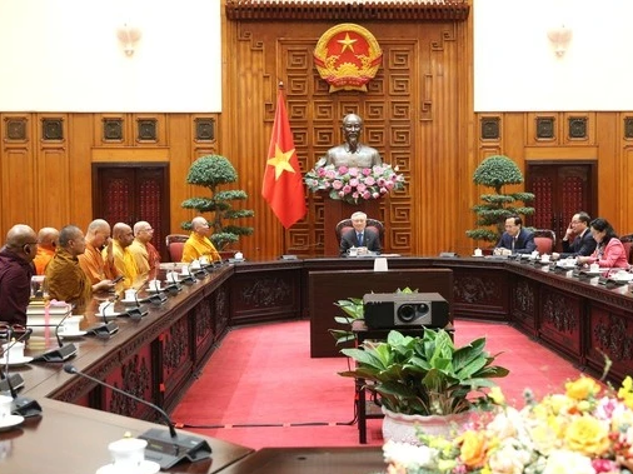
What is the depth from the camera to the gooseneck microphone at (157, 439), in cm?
182.4
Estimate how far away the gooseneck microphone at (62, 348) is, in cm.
320.7
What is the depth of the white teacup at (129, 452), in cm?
168.6
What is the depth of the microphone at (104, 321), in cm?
389.3
